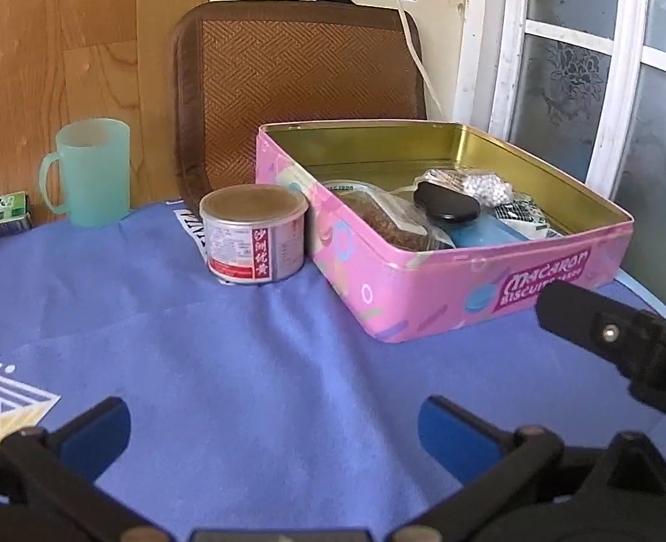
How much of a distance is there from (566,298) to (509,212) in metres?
0.286

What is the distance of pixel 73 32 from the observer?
1.278ft

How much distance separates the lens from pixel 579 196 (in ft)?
1.427

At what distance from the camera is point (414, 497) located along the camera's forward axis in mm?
198

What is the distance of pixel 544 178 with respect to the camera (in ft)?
1.569

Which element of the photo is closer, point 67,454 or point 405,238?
point 67,454

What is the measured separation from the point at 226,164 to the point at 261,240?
9.24 inches

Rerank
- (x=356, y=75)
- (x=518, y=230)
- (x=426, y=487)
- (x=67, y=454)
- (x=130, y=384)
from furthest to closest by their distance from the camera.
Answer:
(x=356, y=75)
(x=518, y=230)
(x=130, y=384)
(x=426, y=487)
(x=67, y=454)

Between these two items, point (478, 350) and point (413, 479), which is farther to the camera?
point (478, 350)

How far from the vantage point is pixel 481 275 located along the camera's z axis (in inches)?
11.45

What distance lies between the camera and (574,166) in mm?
581

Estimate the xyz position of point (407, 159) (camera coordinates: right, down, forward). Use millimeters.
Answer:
(98, -143, 580)

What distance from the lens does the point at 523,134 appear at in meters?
0.653

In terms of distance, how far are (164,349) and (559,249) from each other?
284mm

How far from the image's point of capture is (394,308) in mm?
283

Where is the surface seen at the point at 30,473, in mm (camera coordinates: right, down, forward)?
(-54, 36, 64)

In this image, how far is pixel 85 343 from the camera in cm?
26.6

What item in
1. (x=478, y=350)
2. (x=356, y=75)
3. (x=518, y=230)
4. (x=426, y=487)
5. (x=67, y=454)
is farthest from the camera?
(x=356, y=75)

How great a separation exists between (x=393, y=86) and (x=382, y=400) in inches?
18.33

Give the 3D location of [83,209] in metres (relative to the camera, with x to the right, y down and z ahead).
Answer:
(-0.243, -0.063, 0.406)

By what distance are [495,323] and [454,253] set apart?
8.4 cm

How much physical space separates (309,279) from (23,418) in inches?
8.70

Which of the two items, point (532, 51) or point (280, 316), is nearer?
point (280, 316)
